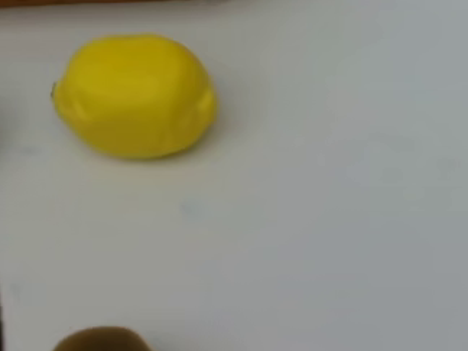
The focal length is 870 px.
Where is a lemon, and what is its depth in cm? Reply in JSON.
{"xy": [135, 94], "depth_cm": 43.5}
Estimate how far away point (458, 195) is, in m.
0.44
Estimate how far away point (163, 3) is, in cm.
55.2
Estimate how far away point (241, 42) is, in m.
0.52
